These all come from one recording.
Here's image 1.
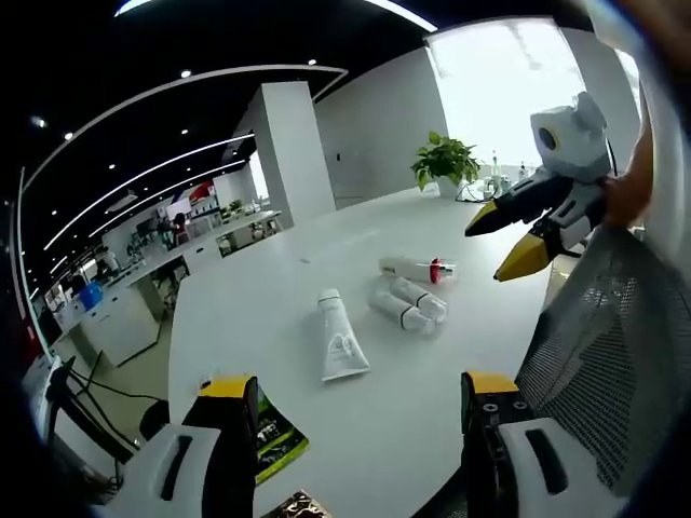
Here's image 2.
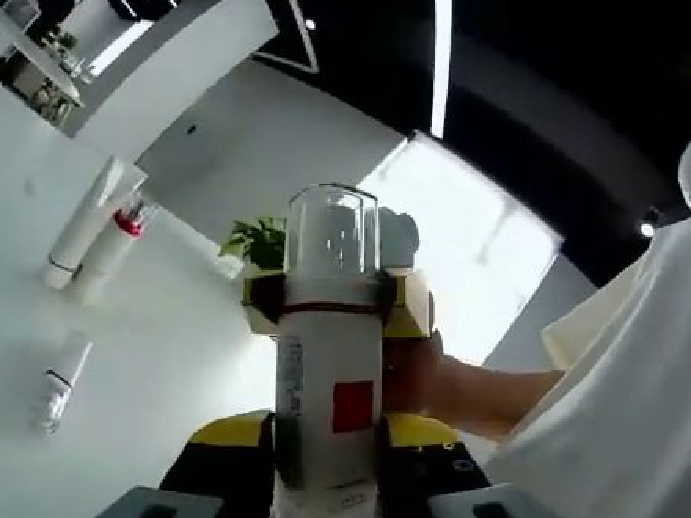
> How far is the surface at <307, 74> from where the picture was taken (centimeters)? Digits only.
331.7
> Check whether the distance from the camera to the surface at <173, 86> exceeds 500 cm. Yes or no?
no
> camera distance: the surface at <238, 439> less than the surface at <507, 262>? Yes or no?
yes
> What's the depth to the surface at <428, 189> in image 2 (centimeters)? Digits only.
280.5
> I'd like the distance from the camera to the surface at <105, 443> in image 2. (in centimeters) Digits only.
19.6
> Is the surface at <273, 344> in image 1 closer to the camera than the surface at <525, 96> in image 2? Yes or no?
yes
